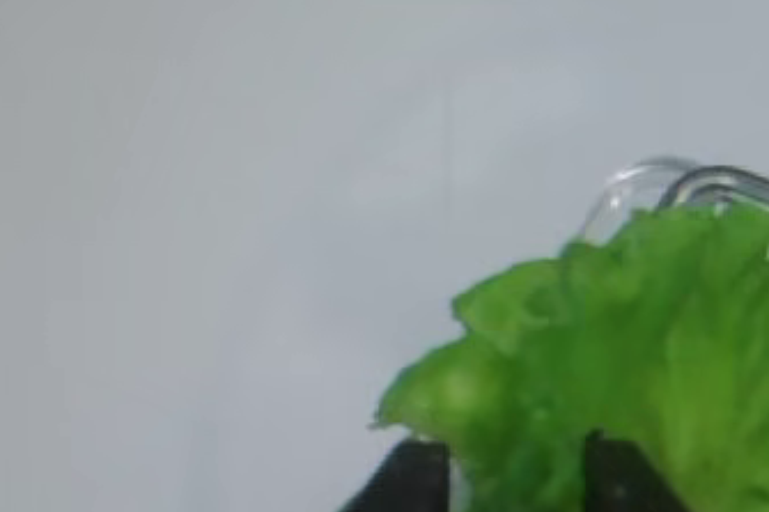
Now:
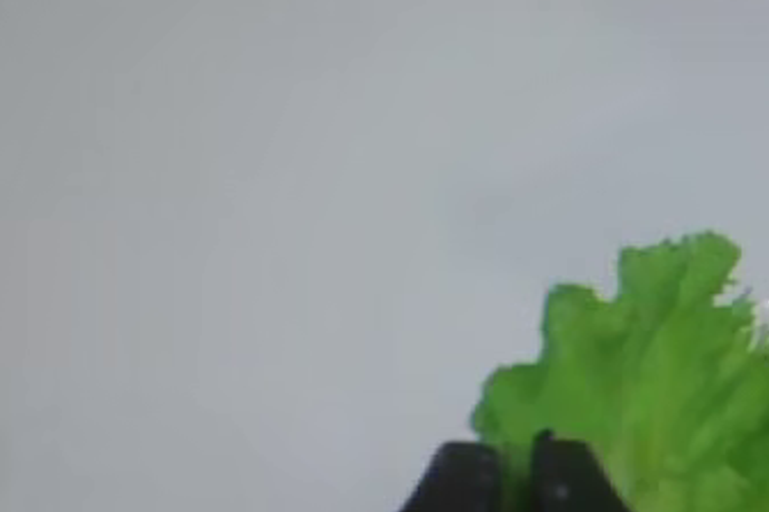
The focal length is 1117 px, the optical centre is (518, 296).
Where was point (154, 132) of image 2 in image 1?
out of view
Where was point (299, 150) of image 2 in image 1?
[25, 59]
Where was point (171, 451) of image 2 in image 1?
out of view
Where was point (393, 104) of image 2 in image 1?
out of view
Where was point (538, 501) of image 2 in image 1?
on the gripper
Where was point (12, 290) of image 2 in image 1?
out of view
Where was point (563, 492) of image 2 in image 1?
on the gripper
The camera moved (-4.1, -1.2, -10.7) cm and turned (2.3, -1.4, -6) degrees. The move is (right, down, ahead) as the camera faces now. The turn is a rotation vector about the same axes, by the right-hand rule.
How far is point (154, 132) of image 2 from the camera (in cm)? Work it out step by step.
Same point in image 1: out of view, so can't triangulate
Depth by eye ≈ 45.8 cm
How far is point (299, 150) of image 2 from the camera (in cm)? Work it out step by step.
Same point in image 1: (25, 59)
Lens distortion: small
With the camera's turn undone = (25, 59) rotated by (-2.3, 1.4, 6) degrees = (86, 60)
Parallax in x = 86 - 299 = -213 px
Pixels from centre = 86 - 518 = -432 px
Depth = (focal length * move right - pixels from centre * move ahead) / parallax = (1117 * (-4.1) - (-432) * (-10.7)) / (-213) = (-4579.7 - 4622.4) / (-213) = -9202.1 / (-213) = 43.2 cm
